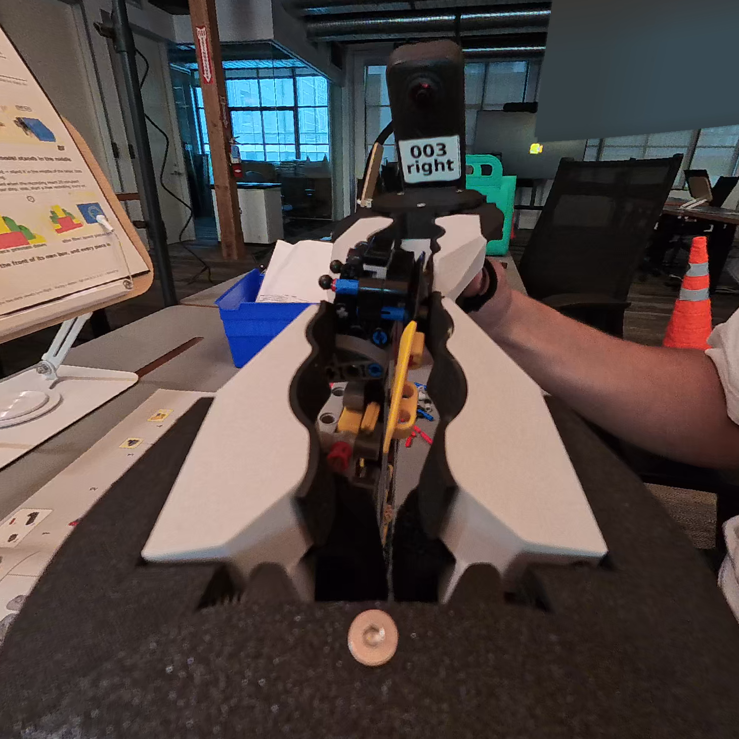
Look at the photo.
Input: i need the depth for the spot at pixel (132,413)
Answer in a sentence.
Output: I'd estimate 0.483 meters.
Input: From the camera, how far is the spot at pixel (110,171)? Answer in a sentence.
Output: The depth is 4.493 meters.
Input: From the camera's point of view, which is nearer: the spot at pixel (705,194) or the spot at pixel (48,486)? Tell me briefly.
Output: Should be the spot at pixel (48,486).
Input: How much more remote from the camera is the spot at pixel (585,273) than the spot at pixel (59,291)? Answer in a sentence.
Output: The spot at pixel (585,273) is farther by 0.778 meters.
Input: Estimate how far from the lens the spot at pixel (135,682) is. Tell me briefly.
Output: Looks like 0.048 meters.
